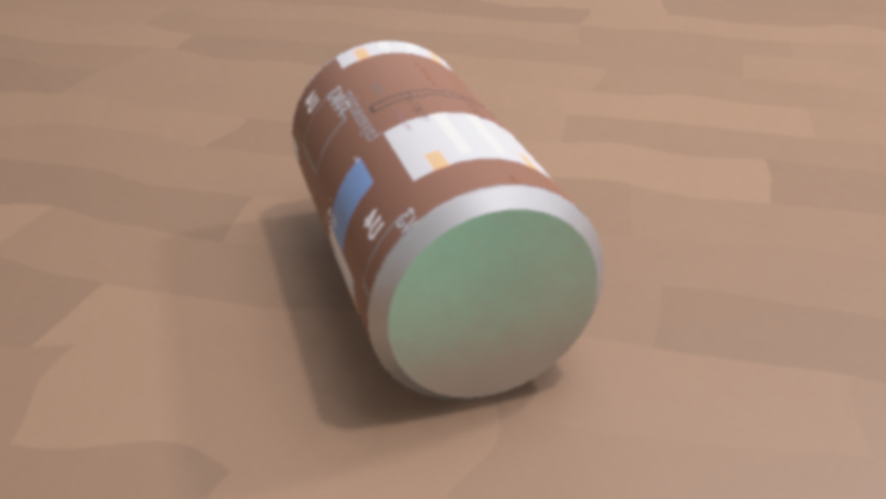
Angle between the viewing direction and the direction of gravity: 58 degrees
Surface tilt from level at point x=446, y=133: 2 degrees
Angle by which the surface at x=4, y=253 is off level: 0 degrees
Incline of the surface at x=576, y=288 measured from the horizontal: 90 degrees
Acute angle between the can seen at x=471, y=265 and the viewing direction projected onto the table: 18 degrees
